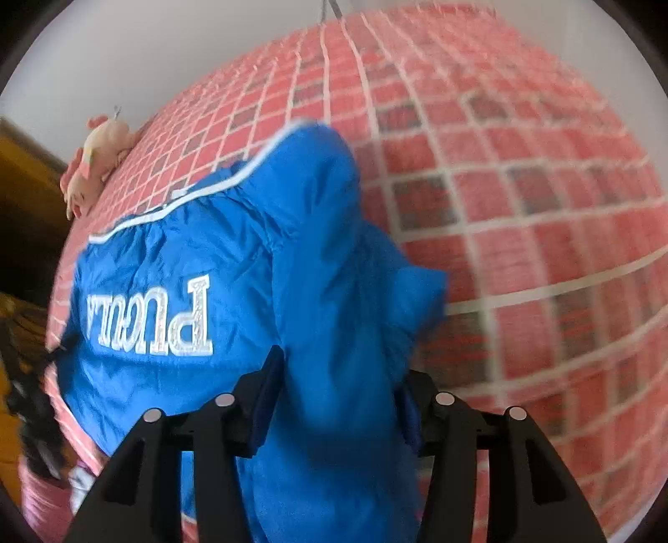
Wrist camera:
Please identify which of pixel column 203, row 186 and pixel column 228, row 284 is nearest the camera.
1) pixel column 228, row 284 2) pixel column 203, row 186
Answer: 1
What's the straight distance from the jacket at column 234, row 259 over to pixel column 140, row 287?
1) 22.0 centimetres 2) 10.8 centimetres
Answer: 2
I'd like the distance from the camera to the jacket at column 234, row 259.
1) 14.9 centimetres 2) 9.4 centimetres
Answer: 1
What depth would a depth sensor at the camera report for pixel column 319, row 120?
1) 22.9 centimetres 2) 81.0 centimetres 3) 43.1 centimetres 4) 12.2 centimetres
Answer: 1
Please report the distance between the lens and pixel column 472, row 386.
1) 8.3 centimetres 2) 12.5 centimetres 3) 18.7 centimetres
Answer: 2
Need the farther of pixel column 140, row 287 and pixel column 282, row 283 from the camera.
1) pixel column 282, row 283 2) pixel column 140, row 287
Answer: 2
